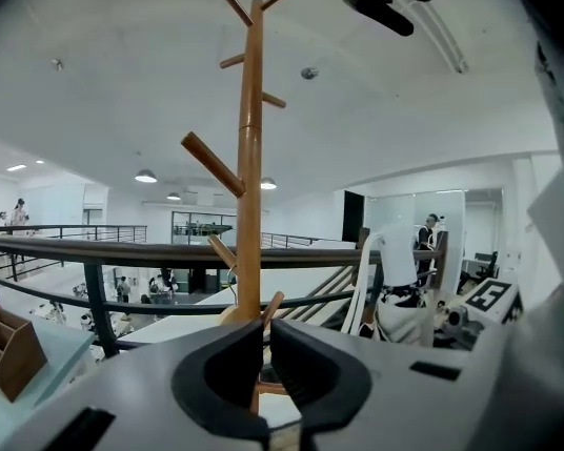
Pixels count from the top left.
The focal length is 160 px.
Would you say the peg located at (212, 164) or the surface at (258, 247) is farther from the camera? Return JSON. -> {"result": "surface at (258, 247)"}
Looking at this photo, what's the depth of the coat rack located at (250, 182), in feet? Return JSON. -> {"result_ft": 0.6}
Camera distance of the surface at (396, 157), in feet? Return JSON. -> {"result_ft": 7.9}
Next: the surface at (215, 240) or the surface at (334, 168), which is closer to the camera? Return JSON. -> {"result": "surface at (215, 240)"}
Distance from camera to the surface at (221, 113): does it exceed 4 feet? Return JSON. -> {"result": true}
Estimate the camera's range to the surface at (287, 155). Use feet. Return JSON. -> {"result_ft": 12.4}
Give me the depth of the surface at (380, 165). Use feet. Return JSON. -> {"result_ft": 8.6}
